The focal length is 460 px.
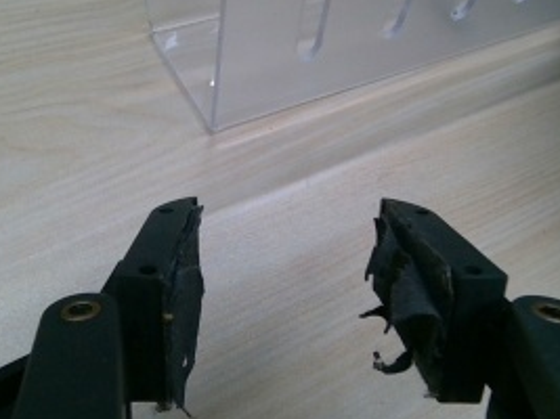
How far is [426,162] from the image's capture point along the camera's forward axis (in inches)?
7.61

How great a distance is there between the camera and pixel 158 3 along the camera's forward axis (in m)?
0.19

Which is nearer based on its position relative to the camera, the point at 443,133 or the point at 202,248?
the point at 202,248

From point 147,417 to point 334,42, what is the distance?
0.14 m

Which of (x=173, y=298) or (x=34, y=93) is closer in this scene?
(x=173, y=298)

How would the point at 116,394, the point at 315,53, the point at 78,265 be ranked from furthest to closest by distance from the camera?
the point at 315,53, the point at 78,265, the point at 116,394

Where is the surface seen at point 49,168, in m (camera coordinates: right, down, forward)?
(-0.084, -0.015, 0.160)

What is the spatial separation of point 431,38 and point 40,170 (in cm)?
17.2

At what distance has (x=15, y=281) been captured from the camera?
0.14 m

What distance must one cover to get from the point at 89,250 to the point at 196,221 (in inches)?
2.50

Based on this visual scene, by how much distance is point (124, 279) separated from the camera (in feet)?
0.24

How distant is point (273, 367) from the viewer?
13.8 cm

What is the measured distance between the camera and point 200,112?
0.19 metres

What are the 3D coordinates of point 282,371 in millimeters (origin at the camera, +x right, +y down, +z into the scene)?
(0, 49, 138)

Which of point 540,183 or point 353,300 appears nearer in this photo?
point 353,300

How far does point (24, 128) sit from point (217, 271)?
0.306ft

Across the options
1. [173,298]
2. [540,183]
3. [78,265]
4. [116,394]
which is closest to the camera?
[116,394]

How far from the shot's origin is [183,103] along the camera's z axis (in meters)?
0.19

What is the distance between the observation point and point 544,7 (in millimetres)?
235

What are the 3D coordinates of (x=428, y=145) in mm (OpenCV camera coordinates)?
(63, -27, 199)

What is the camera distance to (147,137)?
17.5 centimetres

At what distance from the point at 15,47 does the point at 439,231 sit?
0.19 meters

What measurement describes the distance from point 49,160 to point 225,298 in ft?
0.27
